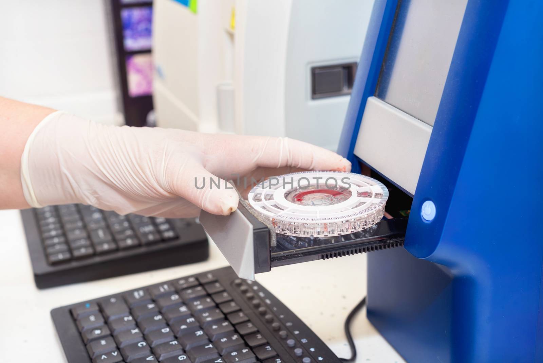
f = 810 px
The circular reagent cartridge at (x=320, y=203) — depth? Answer: 0.453 metres
How far is the white latex glove at (x=151, y=166) from me, looking through this camera? Answer: 0.522 metres
camera to the gray panel at (x=232, y=240) distance pls Answer: 0.429 metres
What's the camera depth reading for pixel (x=538, y=242)? Answer: 0.428 metres
If I'm looking through this camera, how far away is pixel (x=14, y=195)? Answer: 0.578 metres
How long would a straight line from the circular reagent cartridge at (x=320, y=203) to the gray panel at (x=232, y=240) be? Answer: 0.057 metres
